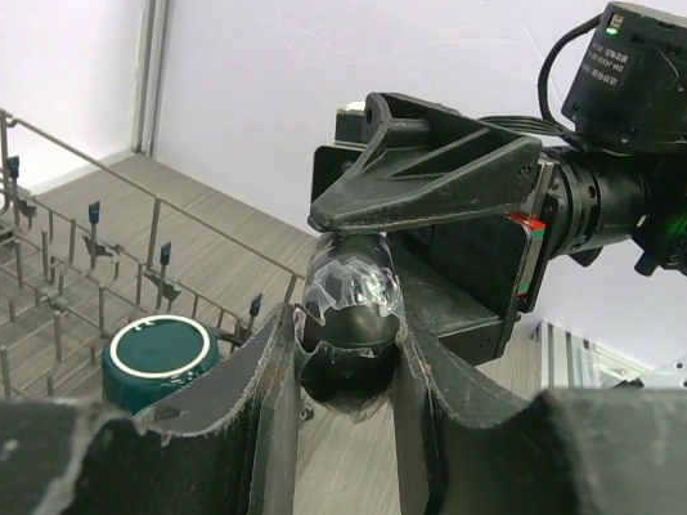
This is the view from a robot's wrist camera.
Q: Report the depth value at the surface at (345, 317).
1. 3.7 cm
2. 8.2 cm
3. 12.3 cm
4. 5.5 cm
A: 3. 12.3 cm
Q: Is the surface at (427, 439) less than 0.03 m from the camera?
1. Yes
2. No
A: 2. No
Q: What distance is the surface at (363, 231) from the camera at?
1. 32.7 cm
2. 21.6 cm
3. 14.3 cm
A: 3. 14.3 cm
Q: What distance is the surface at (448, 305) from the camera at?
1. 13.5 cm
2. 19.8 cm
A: 2. 19.8 cm
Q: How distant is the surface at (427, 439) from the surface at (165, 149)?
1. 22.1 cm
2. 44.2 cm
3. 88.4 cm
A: 3. 88.4 cm
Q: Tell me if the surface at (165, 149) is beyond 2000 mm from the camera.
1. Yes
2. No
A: 2. No
